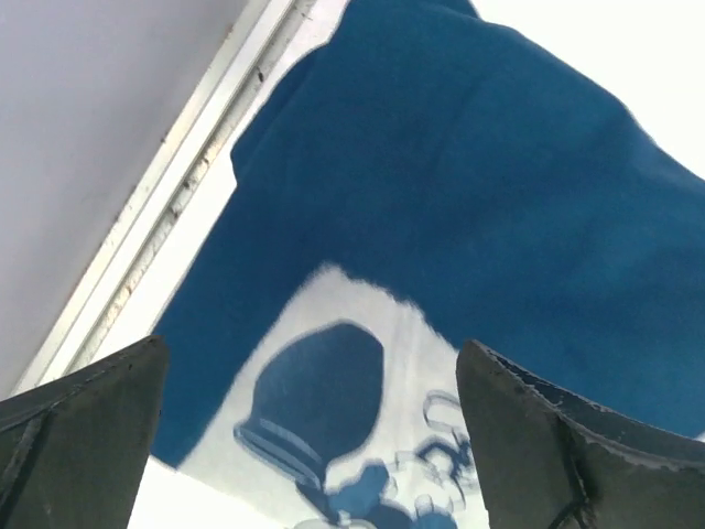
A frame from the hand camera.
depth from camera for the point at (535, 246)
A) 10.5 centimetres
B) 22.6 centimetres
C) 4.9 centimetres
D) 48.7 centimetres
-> B) 22.6 centimetres
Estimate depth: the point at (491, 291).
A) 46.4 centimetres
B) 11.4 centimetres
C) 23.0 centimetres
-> C) 23.0 centimetres
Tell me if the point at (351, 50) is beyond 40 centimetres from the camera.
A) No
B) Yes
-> A) No
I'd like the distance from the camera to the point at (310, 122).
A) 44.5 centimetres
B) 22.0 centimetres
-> B) 22.0 centimetres
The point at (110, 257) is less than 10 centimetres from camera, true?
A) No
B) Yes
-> A) No
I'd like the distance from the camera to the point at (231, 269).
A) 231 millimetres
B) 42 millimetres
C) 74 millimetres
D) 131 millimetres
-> A) 231 millimetres
